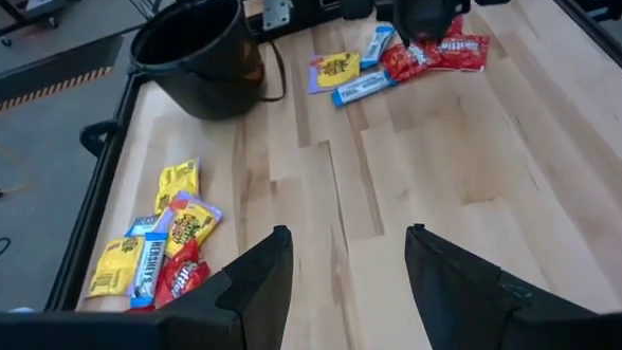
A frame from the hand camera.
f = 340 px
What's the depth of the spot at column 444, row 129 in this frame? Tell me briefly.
Maybe 42.4 cm.
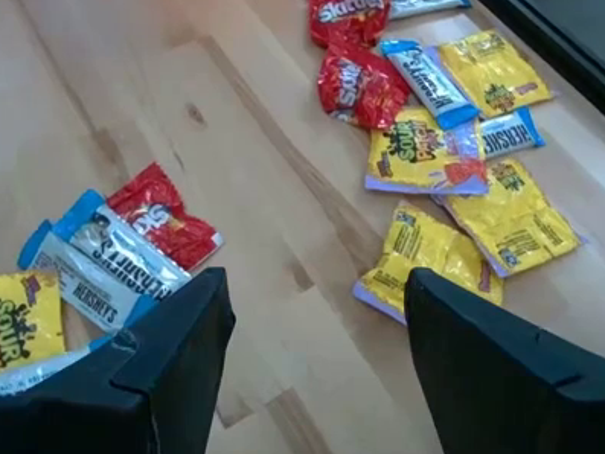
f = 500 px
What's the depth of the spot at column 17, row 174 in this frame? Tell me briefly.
Maybe 32.4 cm.
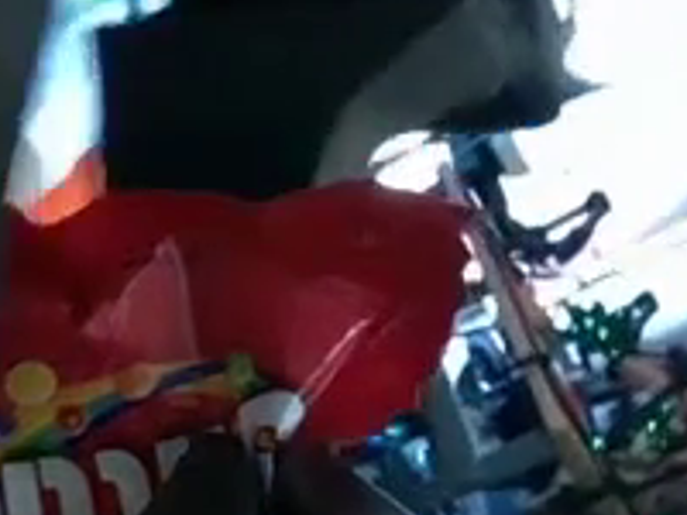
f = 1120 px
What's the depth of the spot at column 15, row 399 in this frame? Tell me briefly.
Maybe 11.0 cm.
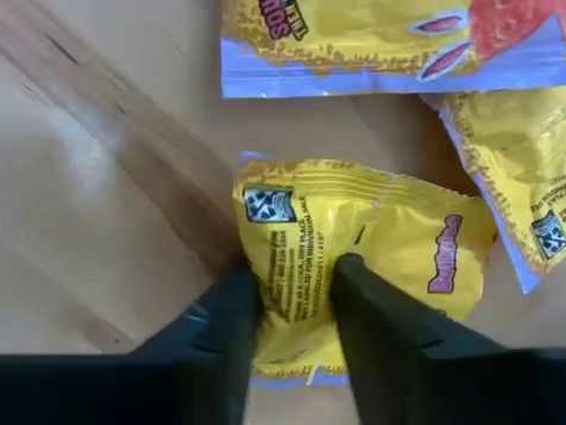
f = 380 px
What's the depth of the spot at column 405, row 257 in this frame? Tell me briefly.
Maybe 10.3 cm.
